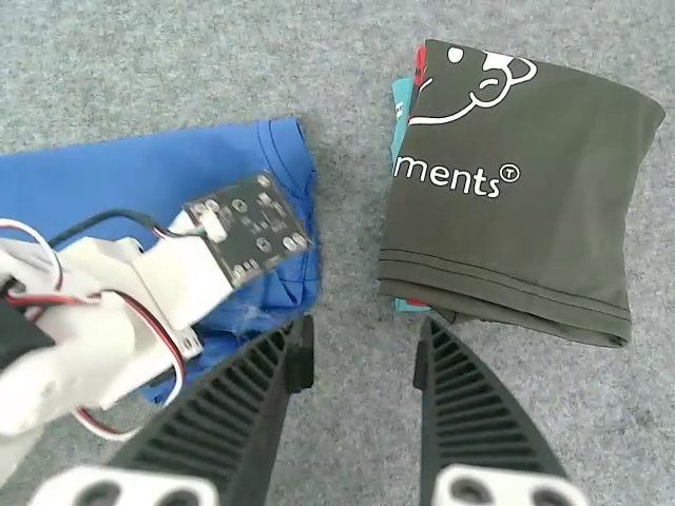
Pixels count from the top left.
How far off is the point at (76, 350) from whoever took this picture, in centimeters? 14.7
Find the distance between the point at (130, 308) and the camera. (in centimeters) 18.5
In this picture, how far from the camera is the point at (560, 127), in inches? 11.7
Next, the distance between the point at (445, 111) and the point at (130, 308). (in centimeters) 21.7
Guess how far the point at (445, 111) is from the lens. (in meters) 0.301
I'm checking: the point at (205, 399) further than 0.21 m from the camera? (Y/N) N
